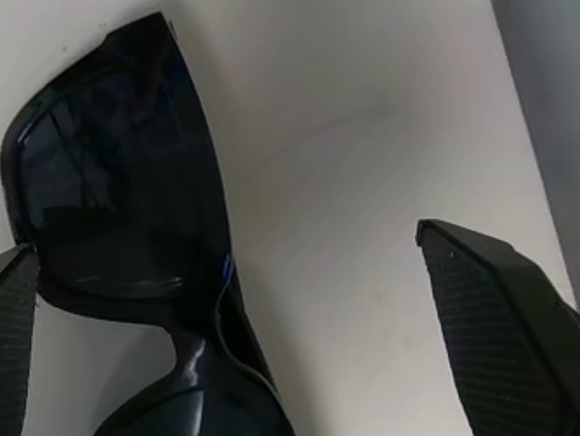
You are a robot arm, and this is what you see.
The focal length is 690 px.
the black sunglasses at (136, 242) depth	0.163 m
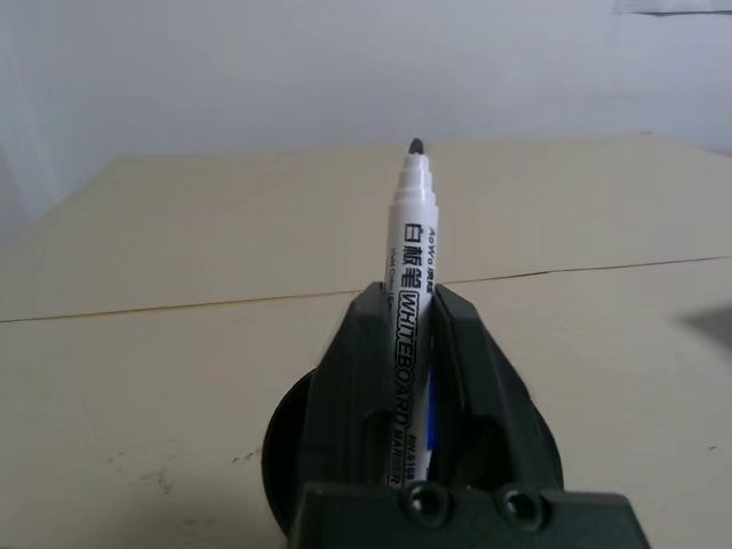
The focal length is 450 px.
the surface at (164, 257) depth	0.476 m
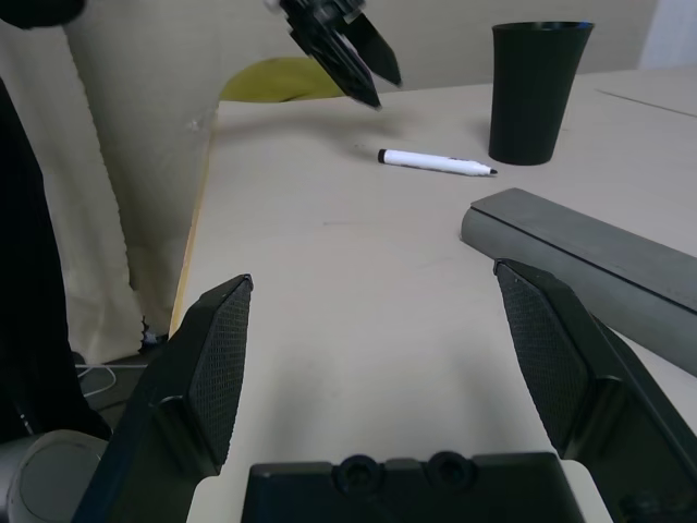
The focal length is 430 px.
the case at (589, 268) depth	0.228 m
